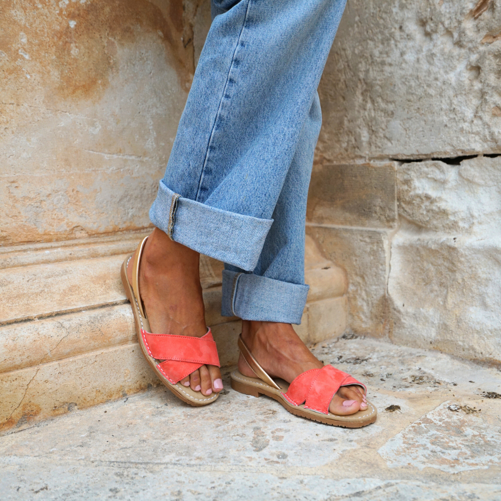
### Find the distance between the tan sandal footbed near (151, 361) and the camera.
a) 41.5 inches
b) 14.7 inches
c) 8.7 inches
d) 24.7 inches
a)

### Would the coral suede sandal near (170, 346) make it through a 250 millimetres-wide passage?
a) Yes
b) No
a)

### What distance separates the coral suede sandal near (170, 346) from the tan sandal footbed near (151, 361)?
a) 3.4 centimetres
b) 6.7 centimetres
a)

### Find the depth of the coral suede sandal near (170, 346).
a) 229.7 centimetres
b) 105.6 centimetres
b)

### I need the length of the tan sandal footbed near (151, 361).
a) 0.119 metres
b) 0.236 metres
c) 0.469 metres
b)

